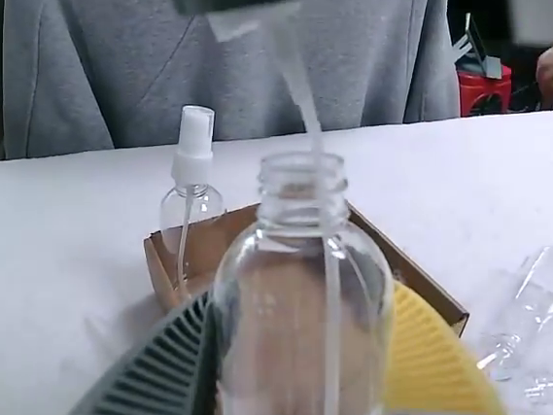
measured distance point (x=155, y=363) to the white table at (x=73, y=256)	26.3 cm
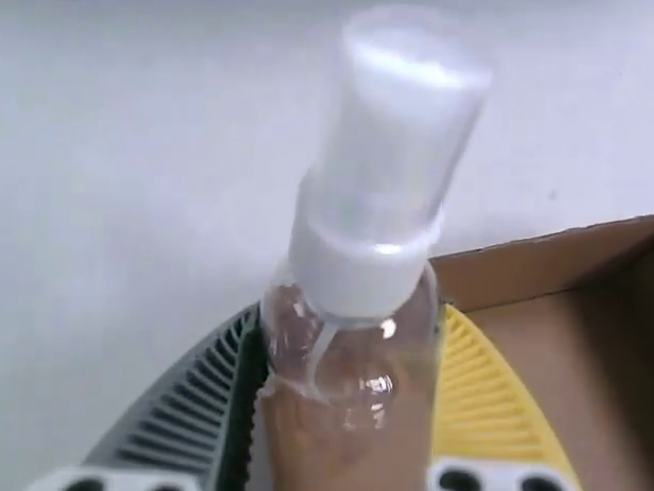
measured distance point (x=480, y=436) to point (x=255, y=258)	14.0 cm
